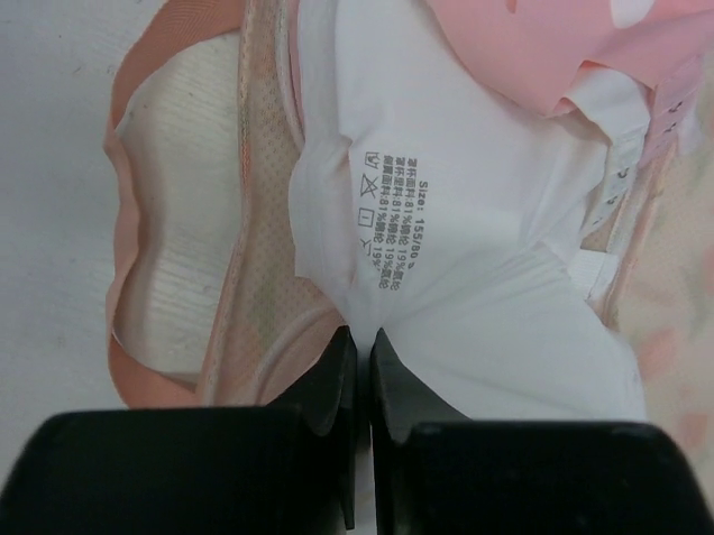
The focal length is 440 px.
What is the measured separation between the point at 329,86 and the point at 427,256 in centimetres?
5.9

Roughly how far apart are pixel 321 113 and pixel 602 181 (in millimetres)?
108

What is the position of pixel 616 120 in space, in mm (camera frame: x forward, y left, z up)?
(148, -88, 50)

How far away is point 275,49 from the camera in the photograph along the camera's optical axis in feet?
0.554

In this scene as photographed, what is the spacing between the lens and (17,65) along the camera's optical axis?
0.174m

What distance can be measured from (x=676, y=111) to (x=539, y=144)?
62mm

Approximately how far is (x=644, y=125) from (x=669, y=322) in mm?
108

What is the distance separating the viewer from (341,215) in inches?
5.10

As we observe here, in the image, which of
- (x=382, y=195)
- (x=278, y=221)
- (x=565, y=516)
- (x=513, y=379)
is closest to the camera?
(x=565, y=516)

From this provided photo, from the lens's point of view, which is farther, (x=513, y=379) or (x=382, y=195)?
(x=513, y=379)

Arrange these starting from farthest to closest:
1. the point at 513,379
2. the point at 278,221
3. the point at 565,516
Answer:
the point at 278,221 → the point at 513,379 → the point at 565,516

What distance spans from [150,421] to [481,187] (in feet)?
0.396

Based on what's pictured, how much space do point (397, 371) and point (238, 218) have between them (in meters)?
0.114

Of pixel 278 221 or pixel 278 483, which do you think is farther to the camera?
pixel 278 221

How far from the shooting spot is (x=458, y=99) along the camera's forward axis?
0.136 metres

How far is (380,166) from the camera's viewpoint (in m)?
0.126

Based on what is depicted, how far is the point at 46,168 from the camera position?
7.09 inches

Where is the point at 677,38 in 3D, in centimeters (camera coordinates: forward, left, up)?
(14.6, -10.8, 7.7)

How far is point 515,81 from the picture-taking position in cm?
13.3

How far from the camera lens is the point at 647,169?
190mm

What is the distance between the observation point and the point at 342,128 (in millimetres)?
127

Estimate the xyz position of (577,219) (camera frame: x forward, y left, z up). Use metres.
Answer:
(0.171, -0.087, 0.019)
